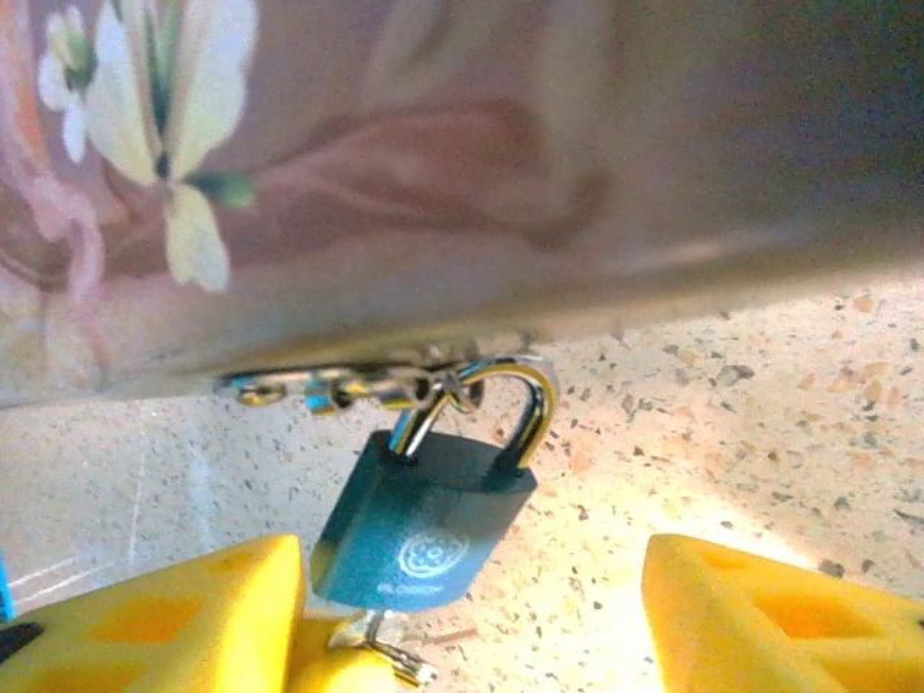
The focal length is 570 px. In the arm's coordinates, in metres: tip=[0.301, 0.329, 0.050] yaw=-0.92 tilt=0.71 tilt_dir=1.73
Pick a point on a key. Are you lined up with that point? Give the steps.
Key: at (383, 648)
Going straight down, the gripper lands at: (472, 562)
Error right in the picture ≈ -0.012 m
Error up in the picture ≈ -0.016 m
Picture right, in the arm's axes = (cos(yaw), sin(yaw)) = (cos(-0.92), sin(-0.92)) = (0.606, -0.796)
Picture up, in the arm's axes = (-sin(yaw), cos(yaw)) = (0.796, 0.606)
Move = error right · picture right + error up · picture up = -0.012 · (0.606, -0.796) + (-0.016) · (0.796, 0.606) = (-0.020, 0.000) m
Goal = tip + move = (0.301, 0.329) + (-0.020, 0.000) = (0.281, 0.329) m
Distance to move = √((-0.020)² + 0.000²) = 0.02000 m
Lined up (within 0.02 m)? 0.02000 ≥ 0.02, so no
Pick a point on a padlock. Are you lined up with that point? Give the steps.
Padlock: at (417, 543)
Going straight down, the gripper lands at: (472, 562)
Error right in the picture ≈ -0.003 m
Error up in the picture ≈ 0.006 m
Picture right, in the arm's axes = (cos(yaw), sin(yaw)) = (cos(-0.92), sin(-0.92)) = (0.606, -0.796)
Picture up, in the arm's axes = (-sin(yaw), cos(yaw)) = (0.796, 0.606)
Move = error right · picture right + error up · picture up = -0.003 · (0.606, -0.796) + 0.006 · (0.796, 0.606) = (0.003, 0.006) m
Goal = tip + move = (0.301, 0.329) + (0.003, 0.006) = (0.304, 0.335) m
Distance to move = √(0.003² + 0.006²) = 0.007 m
Lined up (within 0.02 m)? 0.007 < 0.02, so yes
